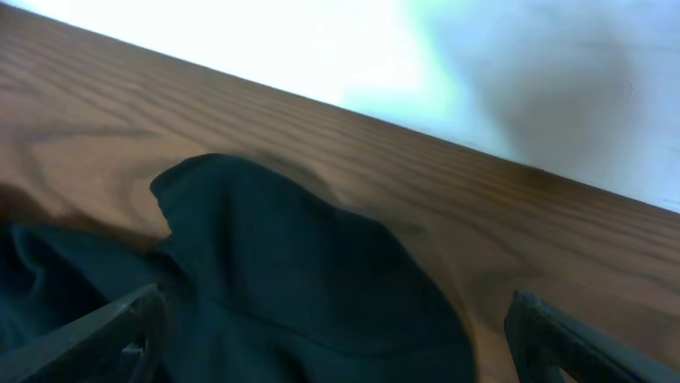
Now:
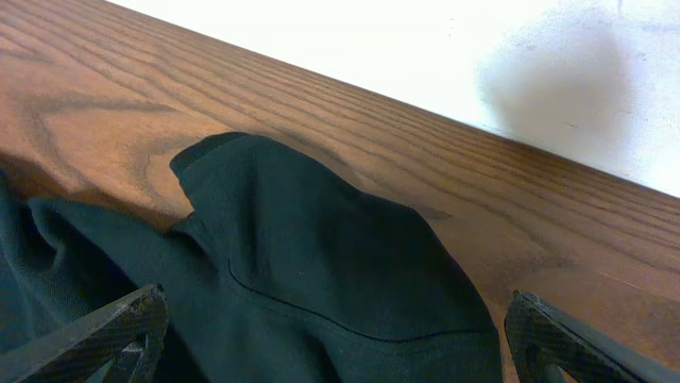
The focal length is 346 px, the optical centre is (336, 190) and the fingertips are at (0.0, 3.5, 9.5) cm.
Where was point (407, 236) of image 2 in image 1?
[379, 251]
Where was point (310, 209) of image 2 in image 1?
[285, 227]
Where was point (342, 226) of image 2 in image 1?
[315, 243]
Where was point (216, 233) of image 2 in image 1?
[193, 253]
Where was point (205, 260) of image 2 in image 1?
[184, 280]
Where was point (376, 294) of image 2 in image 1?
[350, 309]
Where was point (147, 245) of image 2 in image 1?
[126, 267]
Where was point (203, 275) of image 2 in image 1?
[181, 294]
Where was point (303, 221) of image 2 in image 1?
[278, 240]
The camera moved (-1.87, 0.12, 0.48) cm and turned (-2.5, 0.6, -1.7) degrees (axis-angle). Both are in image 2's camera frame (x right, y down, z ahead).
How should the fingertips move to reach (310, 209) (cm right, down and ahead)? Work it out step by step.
In image 1: (285, 227)
Lens distortion: small
Without the rotation = (285, 227) rotated by (2.5, -0.6, 1.7) degrees = (281, 210)
Shift in x = 281 - 310 = -29 px
Pixels from centre = 281 - 336 = -55 px
Depth = (focal length × move right - pixels from centre × move ahead) / shift = (346 × (-1.87) - (-55) × 0.48) / (-29) = (-647.02 - (-26.4)) / (-29) = -620.62 / (-29) = 21.4 cm
Right of the camera = (x - centre x) × depth / focal length = (310 - 336) × 21.4 / 346 = -1.6 cm
Down from the camera = (y - centre y) × depth / focal length = (209 - 190) × 21.4 / 346 = 1.2 cm
Offset = (right, down, depth) - fingertips = (-1.6, 1.2, 21.4) - (0.0, 3.5, 9.5) = (-1.6, -2.3, 11.9) cm
Would the fingertips close on that exact spot? no
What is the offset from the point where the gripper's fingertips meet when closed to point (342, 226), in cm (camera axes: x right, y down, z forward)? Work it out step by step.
In image 1: (315, 243)
Lens distortion: small
Without the rotation = (315, 243) rotated by (2.5, -0.6, 1.7) degrees = (310, 227)
Shift in x = 310 - 342 = -32 px
Pixels from centre = 310 - 336 = -26 px
Depth = (focal length × move right - pixels from centre × move ahead) / shift = (346 × (-1.87) - (-26) × 0.48) / (-32) = (-647.02 - (-12.48)) / (-32) = -634.54 / (-32) = 19.8 cm
Right of the camera = (x - centre x) × depth / focal length = (342 - 336) × 19.8 / 346 = 0.3 cm
Down from the camera = (y - centre y) × depth / focal length = (226 - 190) × 19.8 / 346 = 2.1 cm
Offset = (right, down, depth) - fingertips = (0.3, 2.1, 19.8) - (0.0, 3.5, 9.5) = (0.3, -1.4, 10.3) cm
Would the fingertips close on that exact spot? no
